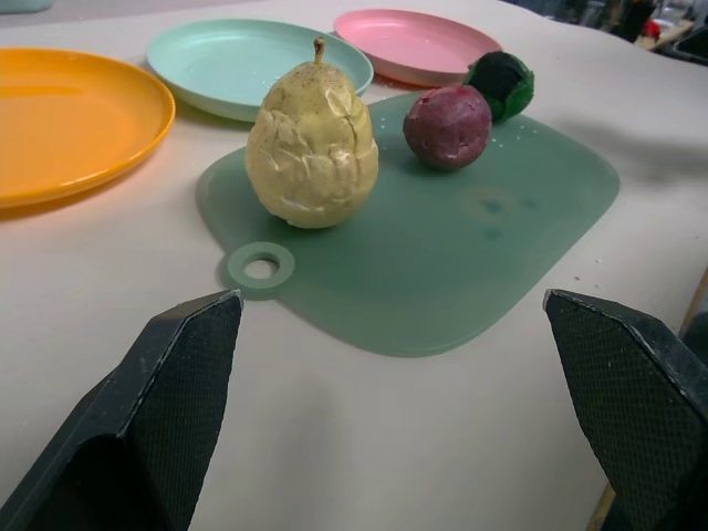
how far past the point at (669, 256) is the point at (591, 154), depth-wise
[meters]
0.090m

Depth check: is the point at (608, 125) in front of the point at (162, 325) from the camera's point of view?
no

Say the depth of the point at (455, 297). [meters]
0.233m

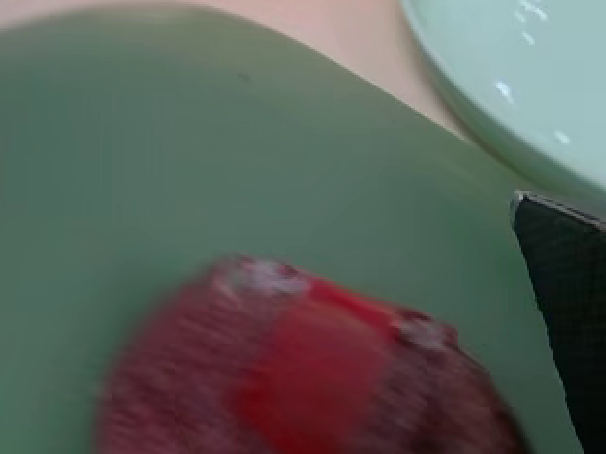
how far past the point at (366, 378) is the point at (408, 99), depth-wise
[meters]
0.115m

Depth check: is the point at (319, 417) in front of the point at (433, 113) from the camera's point of view?
yes

Say the depth of the point at (390, 40). [meters]
0.223m

